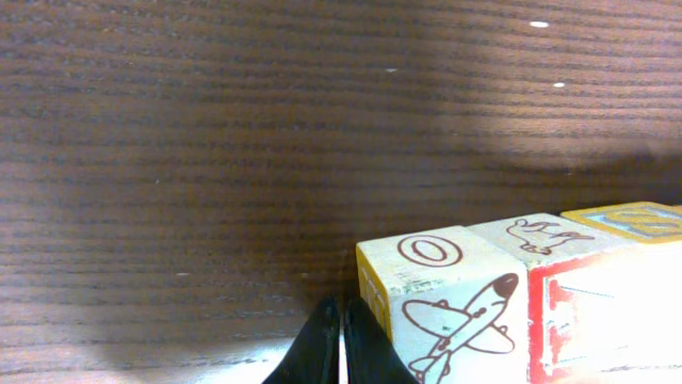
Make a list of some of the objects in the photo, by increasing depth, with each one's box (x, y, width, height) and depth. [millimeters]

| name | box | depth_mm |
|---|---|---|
| white toy block | [357, 226, 172, 158] | 74 |
| white toy block | [468, 213, 169, 170] | 79 |

